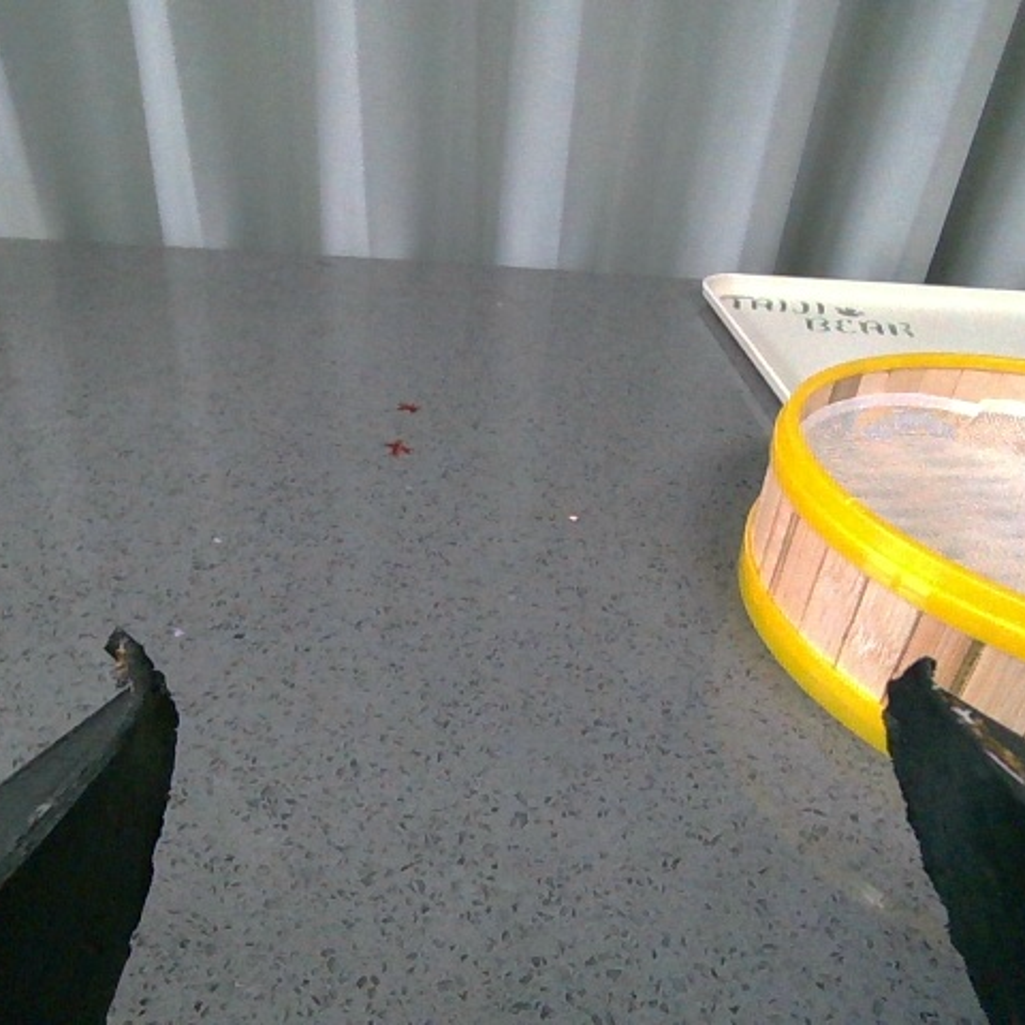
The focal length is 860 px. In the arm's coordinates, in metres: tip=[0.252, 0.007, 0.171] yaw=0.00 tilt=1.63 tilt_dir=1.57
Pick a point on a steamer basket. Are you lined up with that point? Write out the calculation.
Steamer basket: at (848, 596)
Going straight down, the gripper lands: below the image
Error right in the image ~ 0.117 m
Error up in the image ~ 0.140 m
Image right, in the arm's axes = (cos(yaw), sin(yaw)) = (cos(0.00), sin(0.00)) = (1.000, 0.000)
Image up, in the arm's axes = (-sin(yaw), cos(yaw)) = (0.000, 1.000)
Move = error right * image right + error up * image up = 0.117 * (1.000, 0.000) + 0.140 * (0.000, 1.000) = (0.117, 0.140) m
Target = tip + move = (0.252, 0.007) + (0.117, 0.140) = (0.369, 0.147) m
Distance to move = sqrt(0.117**2 + 0.140**2) = 0.182 m
Lined up (within 0.02 m)? 0.182 >= 0.02, so no
